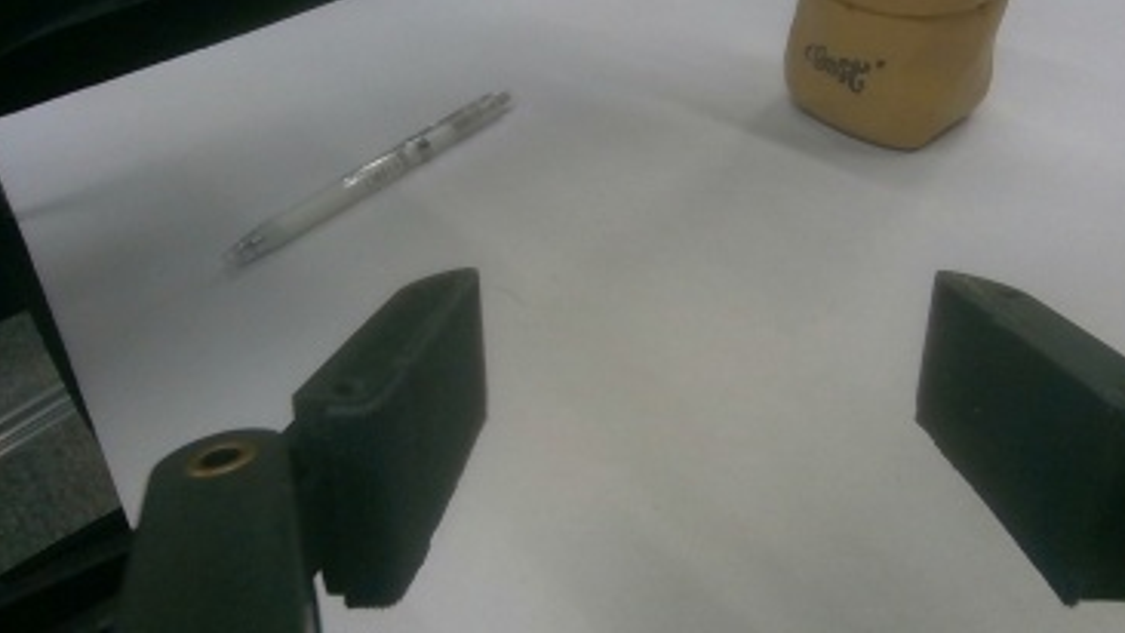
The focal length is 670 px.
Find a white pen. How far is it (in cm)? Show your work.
Pixel: (441, 133)
Edge pixels: (226, 261), (508, 97)
Size in pixels = sqrt((508 - 226)^2 + (261 - 97)^2) = 326 px
True size: about 14.5 cm
Depth = focal length * true size / size in pixels = 670 * 14.5 / 326 = 29.8 cm
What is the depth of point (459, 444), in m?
0.090
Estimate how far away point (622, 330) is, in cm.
22.2
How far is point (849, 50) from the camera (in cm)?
25.9
